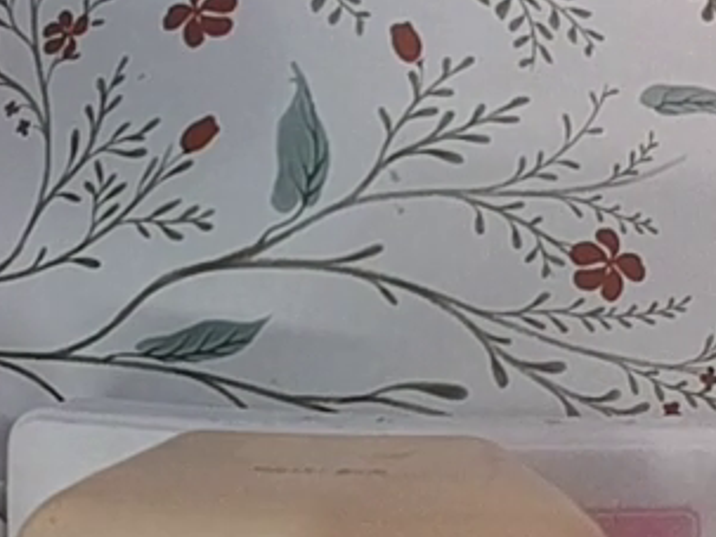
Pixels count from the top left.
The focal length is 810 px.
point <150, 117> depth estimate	17.6 cm
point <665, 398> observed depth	15.1 cm
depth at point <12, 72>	18.4 cm
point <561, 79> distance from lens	16.2 cm
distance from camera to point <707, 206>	15.4 cm
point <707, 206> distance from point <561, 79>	4.0 cm
